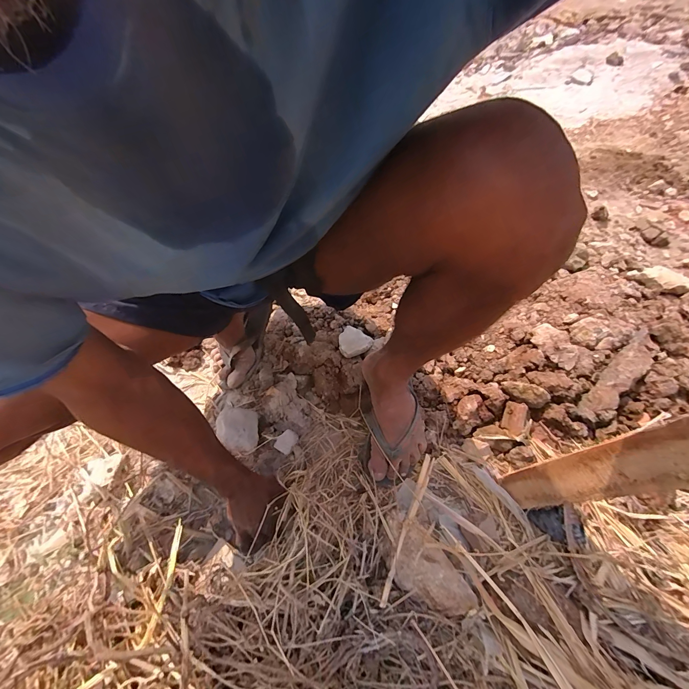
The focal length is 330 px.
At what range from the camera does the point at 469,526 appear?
501 millimetres

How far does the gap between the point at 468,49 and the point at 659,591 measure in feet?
2.320

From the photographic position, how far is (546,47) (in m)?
1.291

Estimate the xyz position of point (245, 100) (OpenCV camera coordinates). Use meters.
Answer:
(-0.052, -0.127, 0.169)

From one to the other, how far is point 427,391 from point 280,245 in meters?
0.430

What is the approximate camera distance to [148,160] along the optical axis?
0.527 ft

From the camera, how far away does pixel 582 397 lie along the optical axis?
0.590 meters

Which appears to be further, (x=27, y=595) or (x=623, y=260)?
(x=623, y=260)

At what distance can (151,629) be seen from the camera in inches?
15.15

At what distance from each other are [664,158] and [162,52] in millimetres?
1359

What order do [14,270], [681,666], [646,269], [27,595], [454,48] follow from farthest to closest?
1. [646,269]
2. [27,595]
3. [681,666]
4. [14,270]
5. [454,48]

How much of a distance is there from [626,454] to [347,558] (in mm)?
354

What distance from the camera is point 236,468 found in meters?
0.482

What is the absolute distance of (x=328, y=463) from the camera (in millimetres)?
548

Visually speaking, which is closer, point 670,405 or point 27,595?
point 27,595

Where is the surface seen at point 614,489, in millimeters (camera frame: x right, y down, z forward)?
(304, 163, 367)

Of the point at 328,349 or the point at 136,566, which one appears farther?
the point at 328,349

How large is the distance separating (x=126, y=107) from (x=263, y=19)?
7.3cm

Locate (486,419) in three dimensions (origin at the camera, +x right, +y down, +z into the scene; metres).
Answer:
(0.263, 0.138, 0.602)

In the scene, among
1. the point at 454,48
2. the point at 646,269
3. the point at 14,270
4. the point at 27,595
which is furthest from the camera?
the point at 646,269

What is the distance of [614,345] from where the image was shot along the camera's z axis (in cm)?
62.7

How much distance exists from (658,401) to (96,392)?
0.839 m

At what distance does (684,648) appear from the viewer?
431mm
